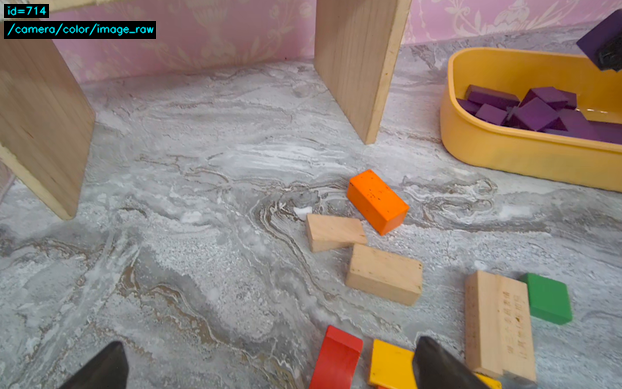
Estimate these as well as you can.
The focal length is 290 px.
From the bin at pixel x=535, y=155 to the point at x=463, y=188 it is 7.1 centimeters.
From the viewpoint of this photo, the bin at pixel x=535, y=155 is 34.3 centimeters away.
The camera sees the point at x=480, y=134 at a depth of 33.9 centimeters.
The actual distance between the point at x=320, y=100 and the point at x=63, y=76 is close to 36.3 centimeters.
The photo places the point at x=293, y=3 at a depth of 49.5 centimeters.
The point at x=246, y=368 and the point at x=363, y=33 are 34.2 centimeters apart.
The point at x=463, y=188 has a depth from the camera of 36.4 centimeters.
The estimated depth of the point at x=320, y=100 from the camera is 45.8 centimeters.
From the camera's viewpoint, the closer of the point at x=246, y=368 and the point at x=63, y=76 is the point at x=246, y=368.
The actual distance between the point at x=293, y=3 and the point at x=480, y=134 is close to 36.0 centimeters.
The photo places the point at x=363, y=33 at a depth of 34.0 centimeters.
